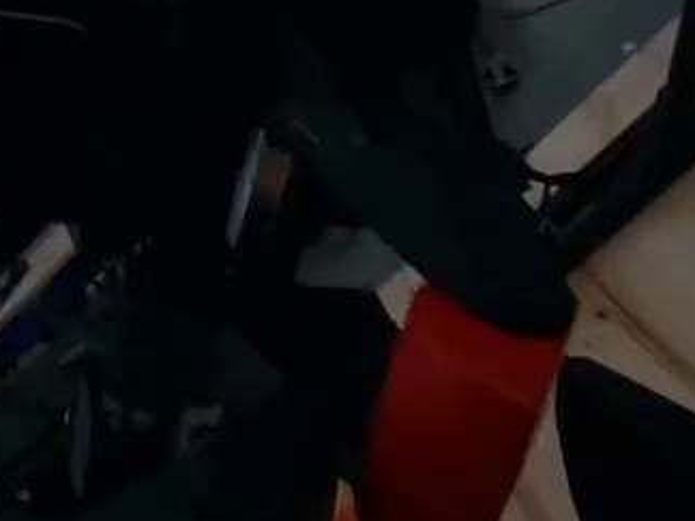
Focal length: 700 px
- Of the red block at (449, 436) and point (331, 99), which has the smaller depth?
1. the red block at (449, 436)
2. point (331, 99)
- 1.
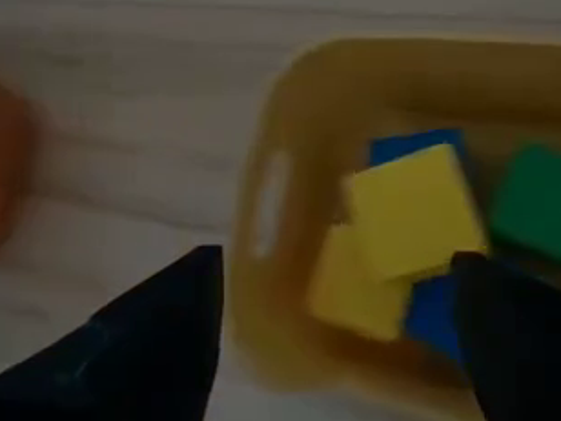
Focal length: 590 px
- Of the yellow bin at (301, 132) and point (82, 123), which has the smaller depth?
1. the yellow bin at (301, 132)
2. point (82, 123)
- 1.
